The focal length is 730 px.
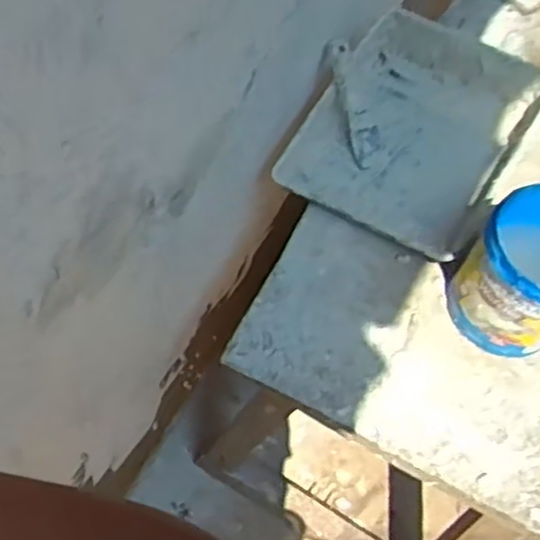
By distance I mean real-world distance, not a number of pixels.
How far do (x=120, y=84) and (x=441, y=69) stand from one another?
0.760 metres

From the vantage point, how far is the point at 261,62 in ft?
2.994

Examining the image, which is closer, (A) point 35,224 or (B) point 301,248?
(A) point 35,224

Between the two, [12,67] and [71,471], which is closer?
[12,67]

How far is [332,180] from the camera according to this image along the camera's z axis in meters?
1.130

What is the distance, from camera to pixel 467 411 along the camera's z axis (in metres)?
0.970

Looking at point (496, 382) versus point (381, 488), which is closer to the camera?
point (496, 382)

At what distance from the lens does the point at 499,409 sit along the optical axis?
3.189ft

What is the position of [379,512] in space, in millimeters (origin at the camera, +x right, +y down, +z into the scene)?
(208, 474, 1424)

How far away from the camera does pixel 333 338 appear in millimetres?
987

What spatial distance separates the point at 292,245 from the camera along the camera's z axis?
1.051 metres

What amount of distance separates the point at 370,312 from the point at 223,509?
1.845 ft

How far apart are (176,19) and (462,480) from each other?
0.618 m

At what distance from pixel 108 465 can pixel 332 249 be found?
0.476m

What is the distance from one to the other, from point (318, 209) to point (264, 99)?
174 millimetres

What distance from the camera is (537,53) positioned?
2219 mm

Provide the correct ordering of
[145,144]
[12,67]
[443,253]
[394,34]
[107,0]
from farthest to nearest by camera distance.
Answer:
[394,34]
[443,253]
[145,144]
[107,0]
[12,67]

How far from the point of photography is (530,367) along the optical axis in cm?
101.8

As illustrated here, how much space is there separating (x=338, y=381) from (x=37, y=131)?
56.3 centimetres

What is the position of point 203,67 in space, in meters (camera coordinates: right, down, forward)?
(-0.070, -0.198, 0.749)

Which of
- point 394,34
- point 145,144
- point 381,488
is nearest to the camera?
point 145,144

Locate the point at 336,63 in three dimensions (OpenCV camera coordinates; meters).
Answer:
(0.091, -0.304, 1.168)

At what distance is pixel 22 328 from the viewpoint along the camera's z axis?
617 millimetres
